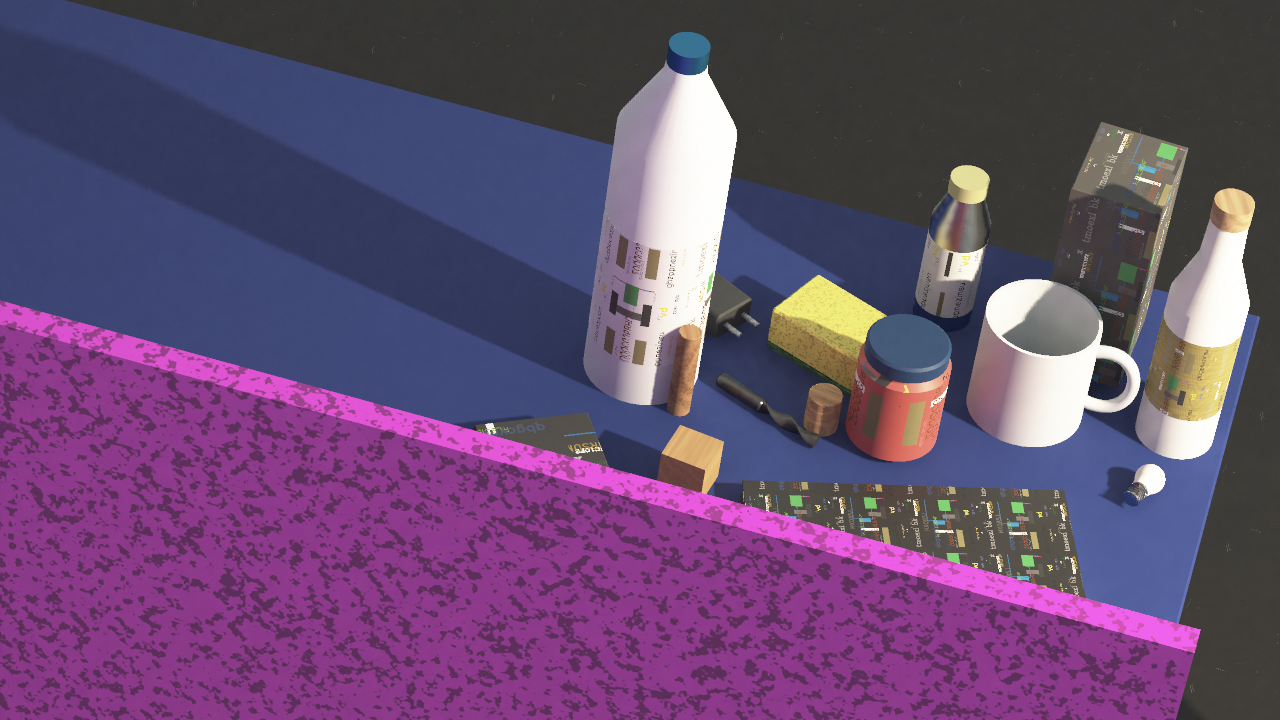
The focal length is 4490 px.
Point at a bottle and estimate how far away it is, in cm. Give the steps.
Pixel: (1199, 337)
Opposite edges: (1163, 313), (1241, 333)
Size in pixels = sqrt((1241 - 1163)^2 + (333 - 313)^2) = 81 px
True size: about 6.0 cm
Distance = focal length * true size / size in pixels = 4490 * 6.0 / 81 = 332.6 cm
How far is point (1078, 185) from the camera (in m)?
3.349
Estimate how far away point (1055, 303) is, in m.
3.406
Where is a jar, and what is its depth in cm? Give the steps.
Pixel: (899, 388)
Opposite edges: (885, 460), (914, 315)
Size in pixels = sqrt((914 - 885)^2 + (460 - 315)^2) = 148 px
True size: about 11.1 cm
Distance = focal length * true size / size in pixels = 4490 * 11.1 / 148 = 336.8 cm
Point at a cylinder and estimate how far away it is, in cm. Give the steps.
Pixel: (823, 409)
Opposite edges: (818, 433), (828, 383)
Size in pixels = sqrt((828 - 818)^2 + (433 - 383)^2) = 51 px
True size: about 3.8 cm
Distance = focal length * true size / size in pixels = 4490 * 3.8 / 51 = 334.5 cm
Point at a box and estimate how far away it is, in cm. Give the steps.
Pixel: (1118, 232)
Opposite edges: (1095, 305), (1138, 133)
Size in pixels = sqrt((1138 - 1095)^2 + (305 - 133)^2) = 177 px
True size: about 13.4 cm
Distance = focal length * true size / size in pixels = 4490 * 13.4 / 177 = 339.9 cm
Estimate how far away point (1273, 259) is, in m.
4.667
